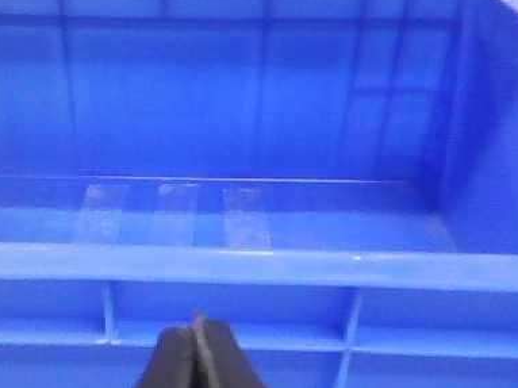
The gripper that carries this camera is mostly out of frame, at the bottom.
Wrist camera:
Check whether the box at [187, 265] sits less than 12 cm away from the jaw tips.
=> yes
